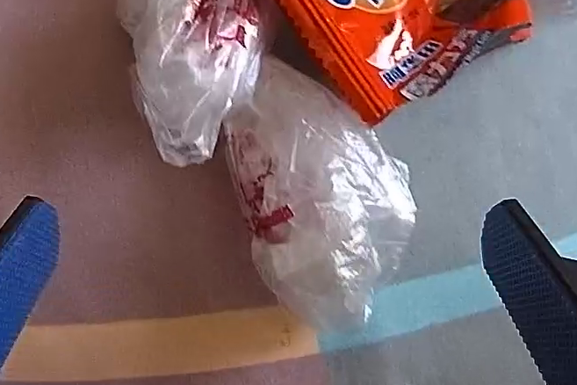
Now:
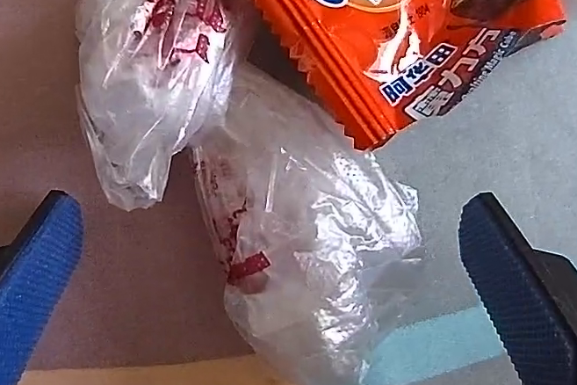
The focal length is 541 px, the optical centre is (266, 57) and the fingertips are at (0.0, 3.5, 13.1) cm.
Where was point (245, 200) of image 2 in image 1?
[268, 166]
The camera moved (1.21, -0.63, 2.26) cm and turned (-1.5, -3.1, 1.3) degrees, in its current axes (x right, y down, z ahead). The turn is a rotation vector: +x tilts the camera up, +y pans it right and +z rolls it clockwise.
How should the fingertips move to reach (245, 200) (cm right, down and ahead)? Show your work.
Match in image 1: (268, 166)
Lens distortion: small
With the camera's turn undone = (268, 166) rotated by (1.5, 3.1, -1.3) degrees = (300, 151)
Shift in x = 300 - 245 = 55 px
Pixels from centre = 300 - 266 = 34 px
Depth = (focal length · move right - pixels from centre · move ahead) / shift = (541 · 1.21 - 34 · 2.26) / 55 = (654.61 - 76.84) / 55 = 577.77 / 55 = 10.5 cm
Right of the camera = (x - centre x) · depth / focal length = (245 - 266) · 10.5 / 541 = -0.4 cm
Down from the camera = (y - centre y) · depth / focal length = (200 - 57) · 10.5 / 541 = 2.8 cm
From the fingertips = (right, down, depth) - fingertips = (-0.4, 2.8, 10.5) - (0.0, 3.5, 13.1) = (-0.4, -0.7, -2.6) cm
If I closed now, would that point be between the fingertips? maybe
